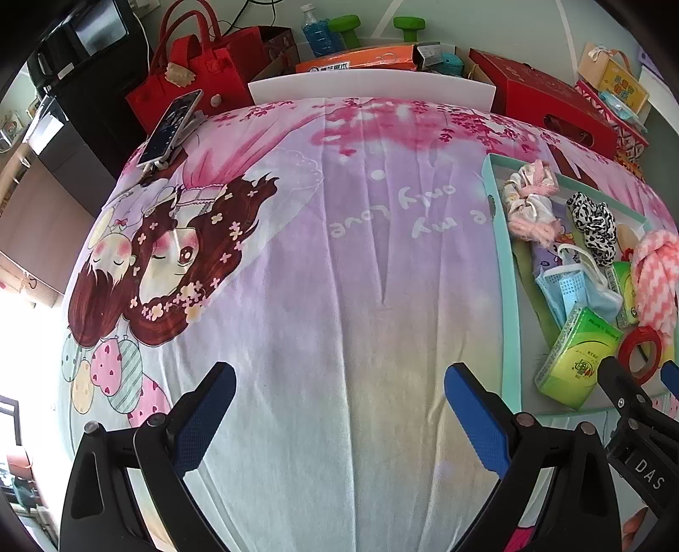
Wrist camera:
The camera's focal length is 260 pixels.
Checking: how far is point (x=495, y=143) from my camera right now (centimeters)? A rough figure will do.
24 cm.

Okay, how far behind point (x=223, y=384) does point (x=381, y=312) sit (centimeters)? A rough figure will do.
8 cm.

Point (x=495, y=143) from point (x=148, y=225), distance (centimeters)? A rough figure will do.
43 cm.

camera to point (x=148, y=225) distance pls
Report lengths in centimeters. A rough figure will do.
24 cm.

i need the depth for point (x=149, y=309)
Report lengths in centimeters. A rough figure will do.
20 cm.

Looking at this photo, is point (x=456, y=128) or point (x=544, y=406) farther from where the picture was taken?
Point (x=456, y=128).

